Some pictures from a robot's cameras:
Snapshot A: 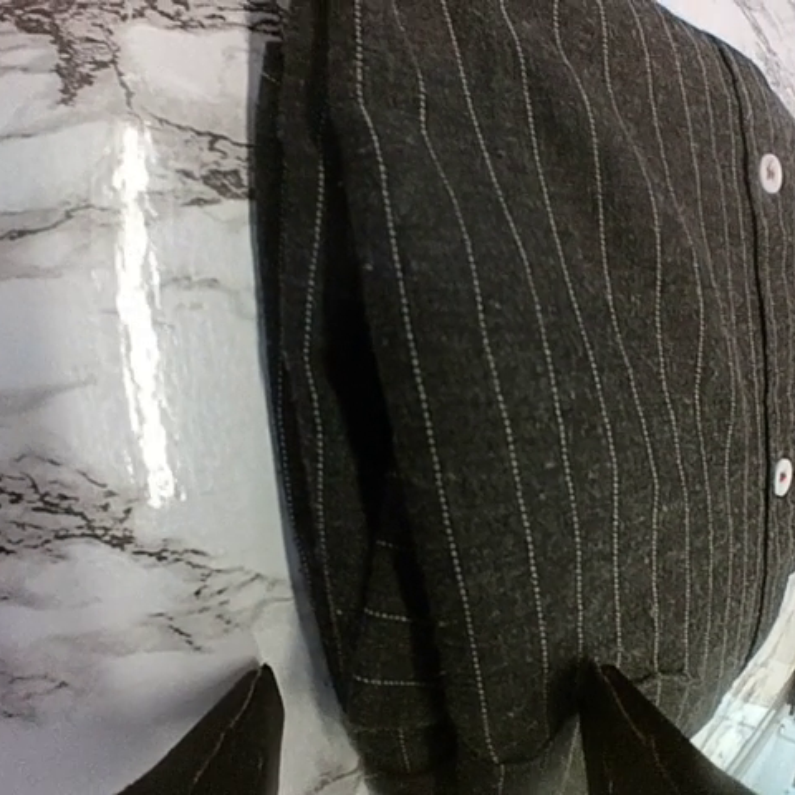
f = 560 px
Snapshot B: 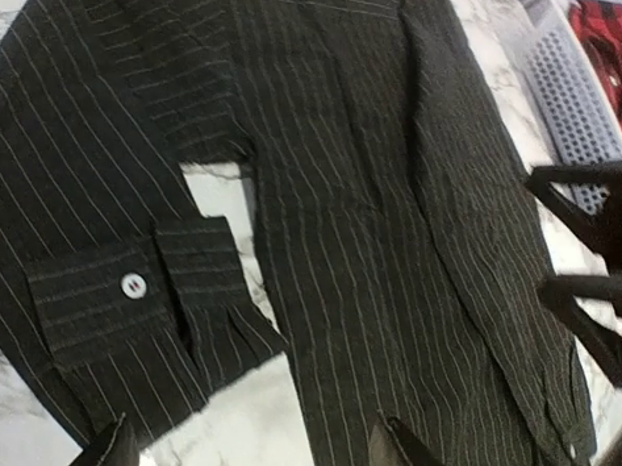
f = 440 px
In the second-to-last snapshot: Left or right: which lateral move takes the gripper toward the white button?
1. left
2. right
2. right
